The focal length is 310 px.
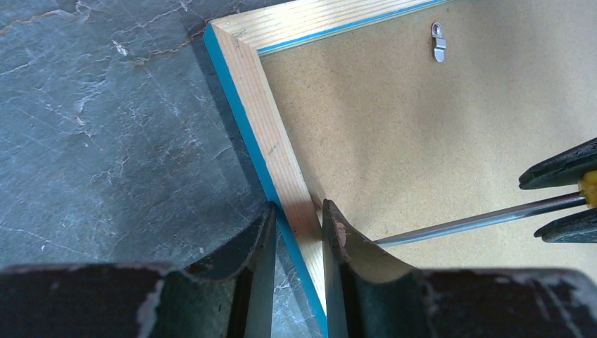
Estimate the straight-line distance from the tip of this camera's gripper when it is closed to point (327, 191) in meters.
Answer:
0.017

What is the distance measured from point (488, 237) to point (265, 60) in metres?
0.187

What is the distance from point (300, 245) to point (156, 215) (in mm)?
65

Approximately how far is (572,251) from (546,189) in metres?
0.077

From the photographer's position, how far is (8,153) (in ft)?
0.360

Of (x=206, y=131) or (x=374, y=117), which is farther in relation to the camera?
(x=374, y=117)

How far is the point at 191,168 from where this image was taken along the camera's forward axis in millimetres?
136

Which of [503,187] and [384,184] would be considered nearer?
[384,184]

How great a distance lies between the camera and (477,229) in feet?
0.663

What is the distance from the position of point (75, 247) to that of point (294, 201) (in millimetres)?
90

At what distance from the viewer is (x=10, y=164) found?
0.362 ft

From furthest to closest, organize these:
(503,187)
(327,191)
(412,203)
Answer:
(503,187) → (412,203) → (327,191)

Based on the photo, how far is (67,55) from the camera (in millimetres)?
115

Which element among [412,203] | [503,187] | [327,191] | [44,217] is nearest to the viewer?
[44,217]

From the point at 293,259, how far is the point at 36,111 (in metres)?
0.121

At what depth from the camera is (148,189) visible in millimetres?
130

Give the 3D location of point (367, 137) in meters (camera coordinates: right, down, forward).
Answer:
(0.034, -0.017, 0.162)

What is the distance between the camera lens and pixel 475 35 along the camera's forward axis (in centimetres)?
19.2

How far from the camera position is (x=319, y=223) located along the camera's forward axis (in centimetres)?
15.0

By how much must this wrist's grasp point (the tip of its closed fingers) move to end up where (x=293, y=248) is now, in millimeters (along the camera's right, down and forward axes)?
(-3, 19, -5)

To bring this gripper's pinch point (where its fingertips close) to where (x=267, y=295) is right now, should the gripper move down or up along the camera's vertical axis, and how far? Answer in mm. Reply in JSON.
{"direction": "down", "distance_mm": 22}

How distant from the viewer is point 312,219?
14.2 cm

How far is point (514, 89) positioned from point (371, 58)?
0.121 meters

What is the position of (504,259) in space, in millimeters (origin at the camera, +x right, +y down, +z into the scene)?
(143, 64, 215)

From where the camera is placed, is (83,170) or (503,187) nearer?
(83,170)

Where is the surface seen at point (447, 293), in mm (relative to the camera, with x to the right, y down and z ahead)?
(15, 13, 32)

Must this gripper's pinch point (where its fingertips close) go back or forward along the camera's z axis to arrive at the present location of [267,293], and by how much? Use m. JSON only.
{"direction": "back", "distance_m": 0.051}
